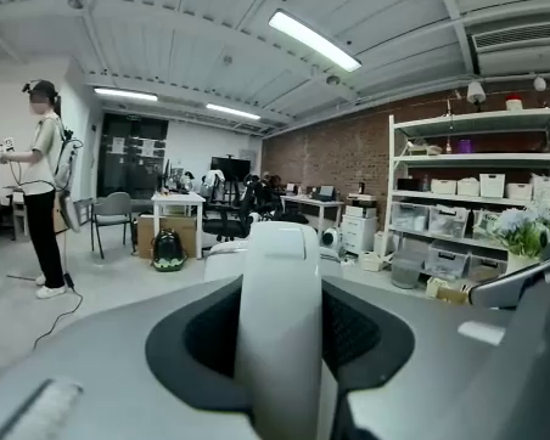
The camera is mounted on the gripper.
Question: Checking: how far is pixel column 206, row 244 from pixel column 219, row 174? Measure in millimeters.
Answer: 1616 mm

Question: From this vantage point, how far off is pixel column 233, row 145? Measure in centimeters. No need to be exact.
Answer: 466 cm

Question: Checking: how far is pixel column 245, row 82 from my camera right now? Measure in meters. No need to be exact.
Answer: 2.70 m

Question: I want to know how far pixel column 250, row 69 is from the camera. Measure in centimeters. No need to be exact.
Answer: 232 cm

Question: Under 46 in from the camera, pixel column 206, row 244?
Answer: no

